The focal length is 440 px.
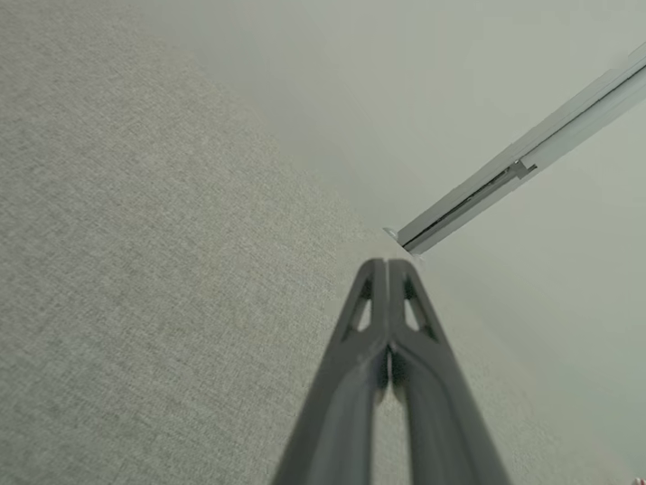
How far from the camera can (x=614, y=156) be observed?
0.653 m

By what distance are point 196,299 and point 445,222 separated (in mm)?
632

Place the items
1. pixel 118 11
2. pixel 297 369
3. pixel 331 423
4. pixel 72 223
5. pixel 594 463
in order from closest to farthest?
pixel 331 423
pixel 72 223
pixel 297 369
pixel 118 11
pixel 594 463

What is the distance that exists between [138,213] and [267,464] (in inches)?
5.04

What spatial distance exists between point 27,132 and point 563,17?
2.114 feet

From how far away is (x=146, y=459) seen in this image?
16.2 cm

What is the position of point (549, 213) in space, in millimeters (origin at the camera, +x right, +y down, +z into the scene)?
(393, -49, 723)

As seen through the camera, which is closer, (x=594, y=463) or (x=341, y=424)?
(x=341, y=424)

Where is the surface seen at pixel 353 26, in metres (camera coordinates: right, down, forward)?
(0.044, -0.309, 0.636)

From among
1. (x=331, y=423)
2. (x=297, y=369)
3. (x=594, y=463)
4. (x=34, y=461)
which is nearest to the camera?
(x=331, y=423)

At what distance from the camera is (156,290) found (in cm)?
20.4

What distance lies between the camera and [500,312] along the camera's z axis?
849 millimetres

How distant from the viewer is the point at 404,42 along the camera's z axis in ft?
2.078

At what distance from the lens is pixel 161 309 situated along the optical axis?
7.89 inches

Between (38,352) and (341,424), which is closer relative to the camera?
(341,424)

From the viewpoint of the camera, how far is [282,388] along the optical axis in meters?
0.216

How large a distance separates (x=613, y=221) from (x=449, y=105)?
1.178 feet

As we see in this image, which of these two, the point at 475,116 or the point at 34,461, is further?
the point at 475,116

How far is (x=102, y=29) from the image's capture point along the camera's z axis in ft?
1.020

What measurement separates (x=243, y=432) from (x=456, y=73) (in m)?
0.605

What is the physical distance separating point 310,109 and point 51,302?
23.30 inches

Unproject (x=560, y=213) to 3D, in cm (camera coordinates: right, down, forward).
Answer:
(41.1, -4.9, 71.9)

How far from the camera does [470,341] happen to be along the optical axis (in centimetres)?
40.3
